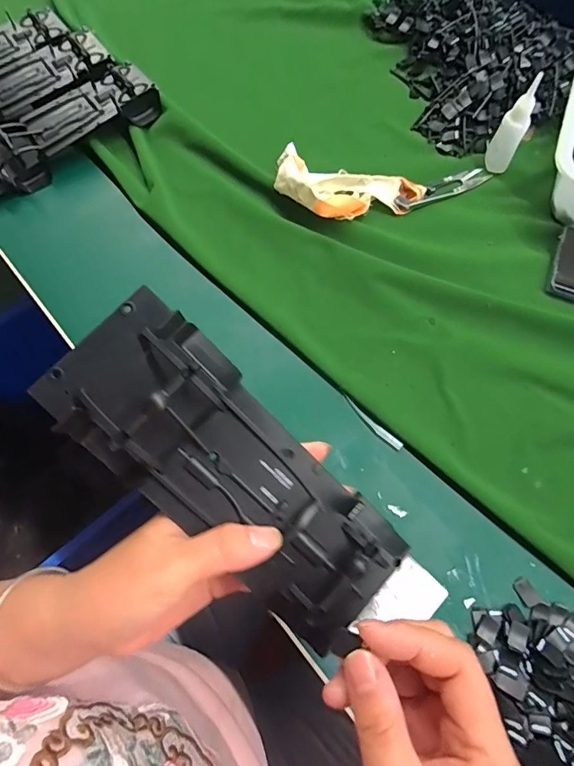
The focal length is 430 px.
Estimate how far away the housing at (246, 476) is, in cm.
20.7
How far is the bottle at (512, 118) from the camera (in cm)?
38.9
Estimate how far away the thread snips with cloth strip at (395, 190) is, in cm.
39.3
